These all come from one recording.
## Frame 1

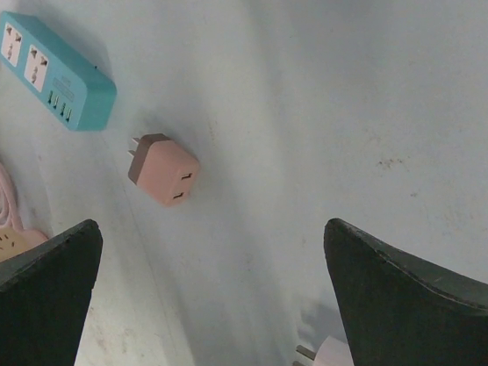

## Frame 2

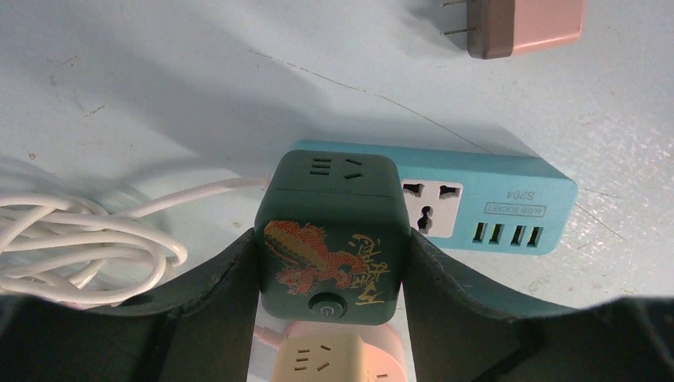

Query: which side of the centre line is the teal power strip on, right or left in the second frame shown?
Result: right
